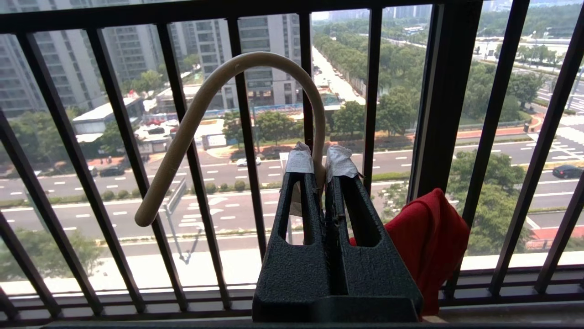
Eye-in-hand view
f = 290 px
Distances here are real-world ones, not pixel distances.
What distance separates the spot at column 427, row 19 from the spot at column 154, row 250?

27.7 inches

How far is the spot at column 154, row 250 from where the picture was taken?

26.8 inches

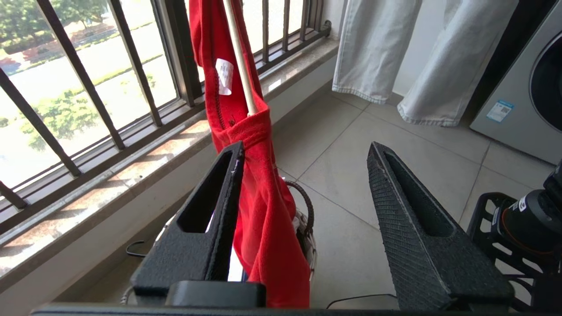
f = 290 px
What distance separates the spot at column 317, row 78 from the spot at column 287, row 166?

15.5 inches

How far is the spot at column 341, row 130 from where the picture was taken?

45.1 inches

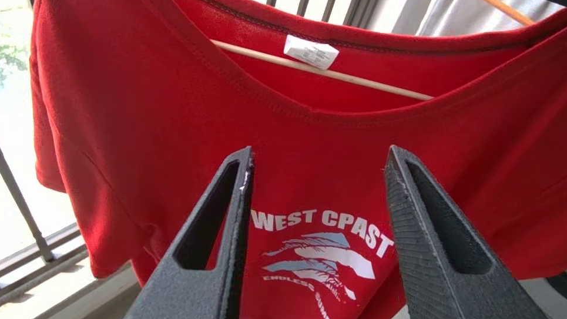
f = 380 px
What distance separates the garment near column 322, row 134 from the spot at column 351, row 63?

1.9 inches

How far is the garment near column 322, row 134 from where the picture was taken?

10.0 inches

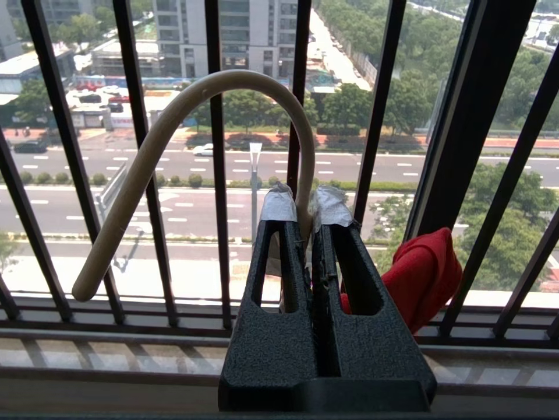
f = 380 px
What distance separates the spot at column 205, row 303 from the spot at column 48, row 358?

12.1 inches

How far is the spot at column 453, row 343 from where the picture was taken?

28.6 inches

